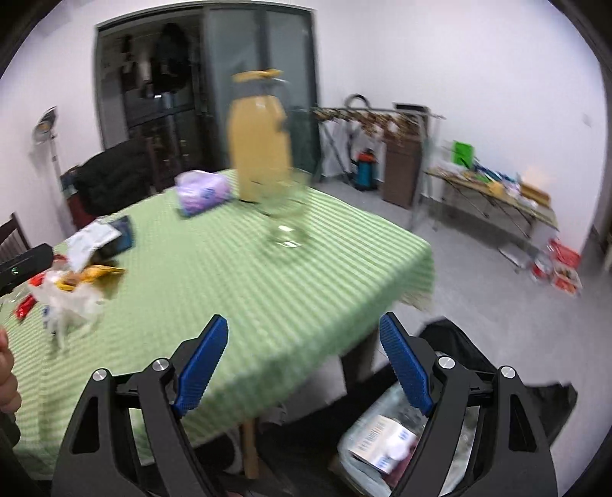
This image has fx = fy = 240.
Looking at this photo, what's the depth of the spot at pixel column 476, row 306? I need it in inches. 43.0 in
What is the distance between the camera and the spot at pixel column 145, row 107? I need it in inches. 92.8 in
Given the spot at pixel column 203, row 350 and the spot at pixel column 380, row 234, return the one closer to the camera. the spot at pixel column 203, row 350
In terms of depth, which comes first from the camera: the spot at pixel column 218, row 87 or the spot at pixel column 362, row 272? the spot at pixel column 362, row 272
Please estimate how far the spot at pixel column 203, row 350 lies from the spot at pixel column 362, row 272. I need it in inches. 10.0 in
